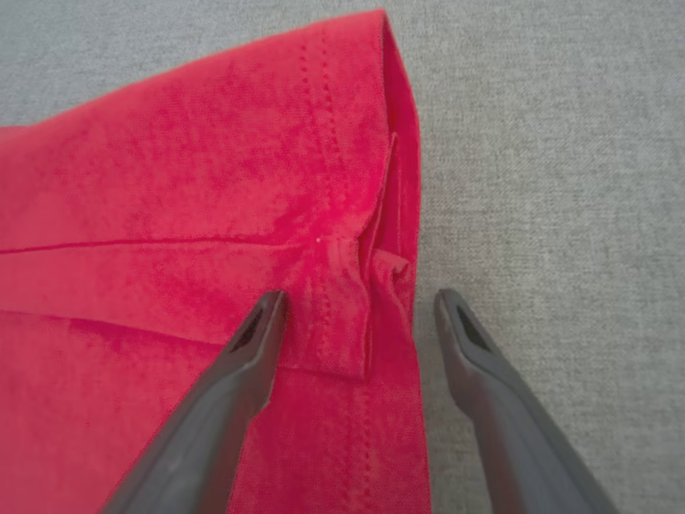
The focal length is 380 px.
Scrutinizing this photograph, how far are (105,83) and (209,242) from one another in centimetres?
10.4

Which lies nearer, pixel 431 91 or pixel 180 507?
pixel 180 507

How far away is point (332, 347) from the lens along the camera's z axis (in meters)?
0.09

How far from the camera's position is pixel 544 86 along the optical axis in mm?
114

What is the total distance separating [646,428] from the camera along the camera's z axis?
0.262 feet

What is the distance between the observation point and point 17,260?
119mm

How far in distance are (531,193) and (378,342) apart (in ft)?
0.20

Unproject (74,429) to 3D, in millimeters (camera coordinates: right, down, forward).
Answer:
(-73, 47, 106)

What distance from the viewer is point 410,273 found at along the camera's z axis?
9.6 centimetres

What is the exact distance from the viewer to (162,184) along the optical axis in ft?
0.36

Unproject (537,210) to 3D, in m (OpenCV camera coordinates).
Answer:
(0.054, -0.013, 0.101)

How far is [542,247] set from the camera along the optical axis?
97 mm

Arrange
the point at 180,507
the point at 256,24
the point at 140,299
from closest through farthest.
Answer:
the point at 180,507
the point at 140,299
the point at 256,24

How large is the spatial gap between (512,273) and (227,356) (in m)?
0.07

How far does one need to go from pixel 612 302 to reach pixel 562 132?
2.03 inches

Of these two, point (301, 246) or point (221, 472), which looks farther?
point (301, 246)

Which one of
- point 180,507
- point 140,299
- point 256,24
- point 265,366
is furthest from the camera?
point 256,24

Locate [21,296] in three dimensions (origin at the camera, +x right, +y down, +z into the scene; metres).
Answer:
(-0.094, 0.012, 0.116)

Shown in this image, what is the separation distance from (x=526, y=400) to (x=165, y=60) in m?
0.17

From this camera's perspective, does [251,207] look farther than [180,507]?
Yes

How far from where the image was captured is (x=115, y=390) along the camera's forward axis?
0.351 feet

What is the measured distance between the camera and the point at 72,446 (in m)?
0.10

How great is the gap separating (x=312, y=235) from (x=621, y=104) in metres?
0.10
